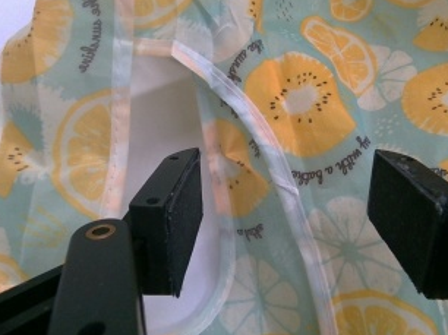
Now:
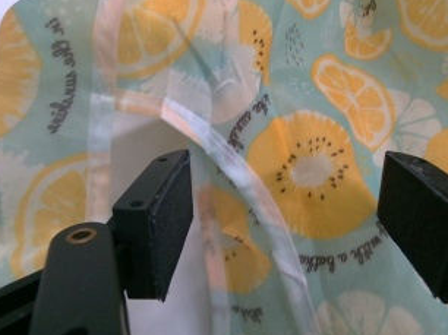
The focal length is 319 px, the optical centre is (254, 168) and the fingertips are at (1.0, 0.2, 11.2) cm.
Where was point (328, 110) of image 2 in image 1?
[315, 54]
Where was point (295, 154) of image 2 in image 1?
[286, 88]
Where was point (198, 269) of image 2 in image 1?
[207, 198]
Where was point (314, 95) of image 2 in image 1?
[302, 43]
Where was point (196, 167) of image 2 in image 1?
[202, 107]
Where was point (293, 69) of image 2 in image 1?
[283, 23]
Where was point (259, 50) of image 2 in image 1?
[252, 0]
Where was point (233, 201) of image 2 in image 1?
[234, 129]
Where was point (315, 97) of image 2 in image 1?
[303, 44]
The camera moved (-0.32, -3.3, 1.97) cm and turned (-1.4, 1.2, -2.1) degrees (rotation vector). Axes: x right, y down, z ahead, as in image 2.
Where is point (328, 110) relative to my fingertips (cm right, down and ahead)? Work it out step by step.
Same point in image 1: (315, 54)
Lens distortion: small
With the camera's turn undone = (315, 54) rotated by (1.4, -1.2, 2.1) degrees = (313, 48)
Disparity in y = 48 − 110 = -62 px
Pixels from centre = 48 − 168 = -120 px
Depth = (focal length × move down − pixels from centre × move ahead) ÷ disparity = (319 × (-3.3) − (-120) × 1.97) ÷ (-62) = (-1052.7 − (-236.4)) ÷ (-62) = -816.3 ÷ (-62) = 13.2 cm
Right of the camera = (x − centre x) × depth ÷ focal length = (328 − 254) × 13.2 ÷ 319 = 3.1 cm
Down from the camera = (y − centre y) × depth ÷ focal length = (110 − 168) × 13.2 ÷ 319 = -2.4 cm
Offset = (right, down, depth) − fingertips = (3.1, -2.4, 13.2) − (1.0, 0.2, 11.2) = (2.1, -2.6, 2.0) cm
Would the fingertips close on that exact spot? no
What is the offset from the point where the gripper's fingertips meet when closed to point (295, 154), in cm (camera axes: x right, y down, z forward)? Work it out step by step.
Same point in image 1: (286, 88)
Lens distortion: small
With the camera's turn undone = (286, 88) rotated by (1.4, -1.2, 2.1) degrees = (283, 81)
Disparity in y = 81 − 154 = -73 px
Pixels from centre = 81 − 168 = -87 px
Depth = (focal length × move down − pixels from centre × move ahead) ÷ disparity = (319 × (-3.3) − (-87) × 1.97) ÷ (-73) = (-1052.7 − (-171.39)) ÷ (-73) = -881.31 ÷ (-73) = 12.1 cm
Right of the camera = (x − centre x) × depth ÷ focal length = (295 − 254) × 12.1 ÷ 319 = 1.6 cm
Down from the camera = (y − centre y) × depth ÷ focal length = (154 − 168) × 12.1 ÷ 319 = -0.5 cm
Offset = (right, down, depth) − fingertips = (1.6, -0.5, 12.1) − (1.0, 0.2, 11.2) = (0.6, -0.7, 0.9) cm
Would the fingertips close on that exact spot? maybe
